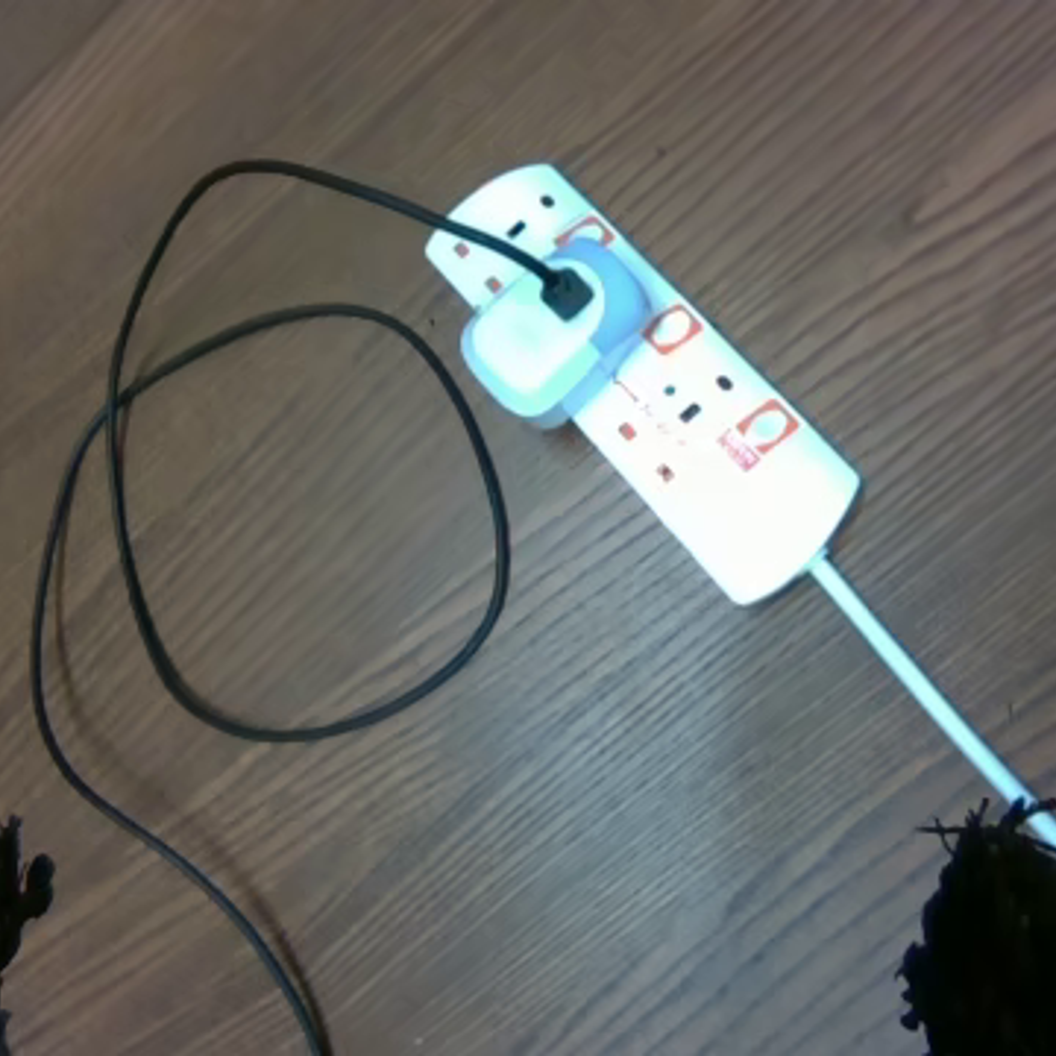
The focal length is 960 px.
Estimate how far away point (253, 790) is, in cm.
42.7
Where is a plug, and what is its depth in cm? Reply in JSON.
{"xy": [547, 338], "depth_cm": 35.0}
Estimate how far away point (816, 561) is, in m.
0.354
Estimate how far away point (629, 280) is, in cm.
35.2
